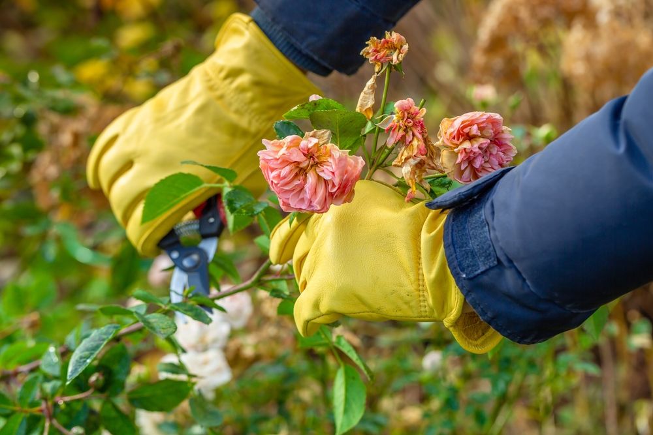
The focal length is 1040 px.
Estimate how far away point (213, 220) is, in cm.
93.7
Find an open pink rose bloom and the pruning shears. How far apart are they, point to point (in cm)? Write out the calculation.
Open pink rose bloom: pixel (309, 172), depth: about 69.3 cm
Pruning shears: pixel (194, 255), depth: about 93.3 cm
Difference across the image: about 12.4 cm
Depth difference = 93.3 - 69.3 = 24.0 cm
Total distance = sqrt(difference across the image^2 + depth difference^2) = sqrt(12.4^2 + 24.0^2) = 27.0 cm
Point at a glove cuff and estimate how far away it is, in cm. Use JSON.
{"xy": [450, 292], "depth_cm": 72.7}
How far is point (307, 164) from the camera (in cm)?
69.4
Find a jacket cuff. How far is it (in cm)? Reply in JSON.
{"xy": [495, 270], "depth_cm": 70.4}
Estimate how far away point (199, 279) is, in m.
0.917
